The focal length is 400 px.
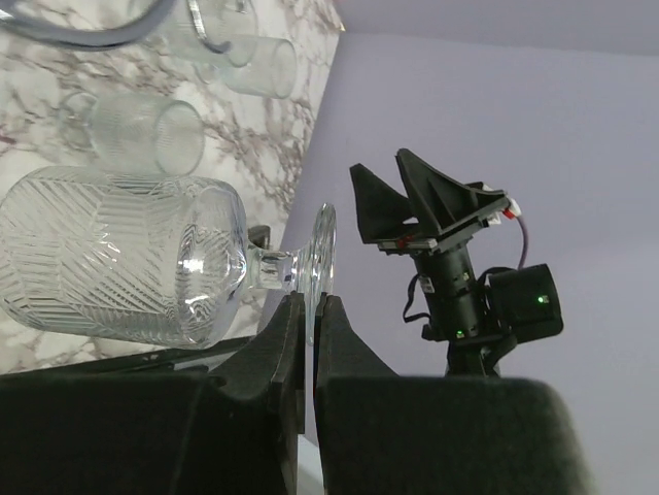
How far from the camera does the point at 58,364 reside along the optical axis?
42.3cm

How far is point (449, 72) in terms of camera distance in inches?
33.84

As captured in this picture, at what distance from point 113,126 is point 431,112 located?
0.68 metres

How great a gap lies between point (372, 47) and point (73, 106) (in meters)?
0.71

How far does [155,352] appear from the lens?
1.872 feet

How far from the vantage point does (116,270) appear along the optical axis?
11.9 cm

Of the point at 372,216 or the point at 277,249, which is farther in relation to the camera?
the point at 277,249

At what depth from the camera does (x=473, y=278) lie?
413 mm

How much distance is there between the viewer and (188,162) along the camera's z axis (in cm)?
37.1

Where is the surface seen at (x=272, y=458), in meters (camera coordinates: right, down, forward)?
(-0.009, 0.032, 0.062)

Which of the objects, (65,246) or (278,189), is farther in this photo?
(278,189)

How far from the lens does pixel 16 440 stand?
0.03 m

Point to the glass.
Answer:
(114, 258)

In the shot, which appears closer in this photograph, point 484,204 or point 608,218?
point 484,204

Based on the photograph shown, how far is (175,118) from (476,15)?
0.69m

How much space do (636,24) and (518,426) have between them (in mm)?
933

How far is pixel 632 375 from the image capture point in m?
0.69

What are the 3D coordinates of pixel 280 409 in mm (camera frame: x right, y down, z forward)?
(-9, 26, 67)
